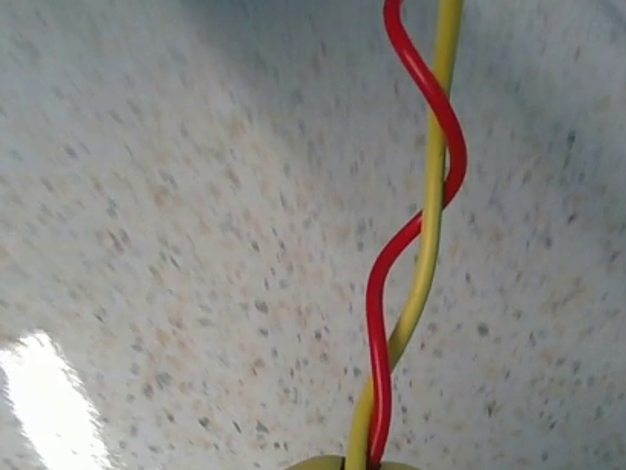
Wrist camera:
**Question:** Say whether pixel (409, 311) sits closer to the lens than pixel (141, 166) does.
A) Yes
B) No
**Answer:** A

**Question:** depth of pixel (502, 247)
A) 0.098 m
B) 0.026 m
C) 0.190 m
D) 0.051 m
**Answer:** C

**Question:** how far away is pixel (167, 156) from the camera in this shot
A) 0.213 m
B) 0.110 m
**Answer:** A

